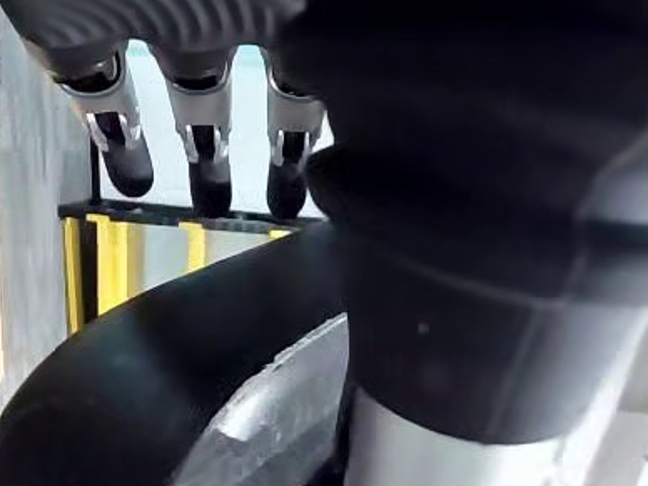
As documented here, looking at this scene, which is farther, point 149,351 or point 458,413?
point 149,351

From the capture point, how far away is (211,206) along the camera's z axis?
195 mm

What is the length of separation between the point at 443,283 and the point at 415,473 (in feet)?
0.134

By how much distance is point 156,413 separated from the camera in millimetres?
101

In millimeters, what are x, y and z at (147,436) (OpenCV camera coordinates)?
(-35, 39, 98)

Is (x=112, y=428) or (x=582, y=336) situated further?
(x=112, y=428)

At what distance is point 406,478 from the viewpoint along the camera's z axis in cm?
8.7

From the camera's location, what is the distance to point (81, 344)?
0.126 meters

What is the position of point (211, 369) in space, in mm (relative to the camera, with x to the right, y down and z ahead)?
(-26, 29, 112)

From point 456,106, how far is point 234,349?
8.0 centimetres

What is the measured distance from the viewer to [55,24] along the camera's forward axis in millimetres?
84

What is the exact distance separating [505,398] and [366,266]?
2.8 centimetres

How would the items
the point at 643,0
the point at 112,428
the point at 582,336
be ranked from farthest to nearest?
1. the point at 112,428
2. the point at 582,336
3. the point at 643,0

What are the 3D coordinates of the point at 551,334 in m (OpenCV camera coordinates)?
(0.030, 0.012, 0.067)

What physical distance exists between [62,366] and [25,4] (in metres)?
0.080

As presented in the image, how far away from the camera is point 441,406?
76 mm

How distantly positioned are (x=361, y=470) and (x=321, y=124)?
10.1 cm

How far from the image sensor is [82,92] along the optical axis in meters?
0.131

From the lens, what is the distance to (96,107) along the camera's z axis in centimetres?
13.9

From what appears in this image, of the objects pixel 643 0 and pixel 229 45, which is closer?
pixel 643 0

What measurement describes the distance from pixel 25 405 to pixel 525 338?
0.114 meters

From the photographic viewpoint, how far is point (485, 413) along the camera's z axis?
7.5cm

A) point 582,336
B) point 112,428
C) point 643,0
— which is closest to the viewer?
point 643,0
